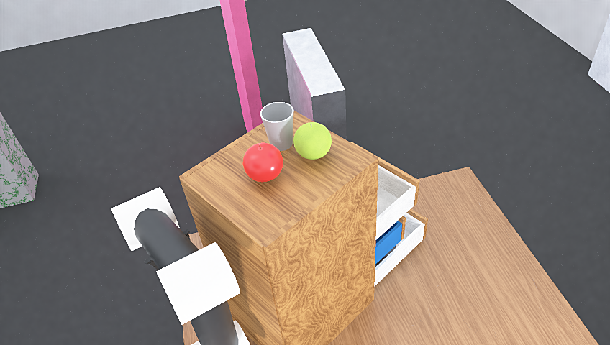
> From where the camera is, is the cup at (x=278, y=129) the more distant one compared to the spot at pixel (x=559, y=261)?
No.
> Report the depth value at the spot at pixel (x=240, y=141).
115 centimetres.
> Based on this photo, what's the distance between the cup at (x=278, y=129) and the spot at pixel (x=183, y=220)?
167 centimetres.
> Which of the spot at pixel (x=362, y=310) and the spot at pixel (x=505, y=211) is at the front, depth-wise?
The spot at pixel (x=362, y=310).
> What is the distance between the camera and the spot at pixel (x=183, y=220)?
260 centimetres.
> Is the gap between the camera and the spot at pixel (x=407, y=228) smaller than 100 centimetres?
No.
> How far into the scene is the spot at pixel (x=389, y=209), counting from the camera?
129 centimetres.
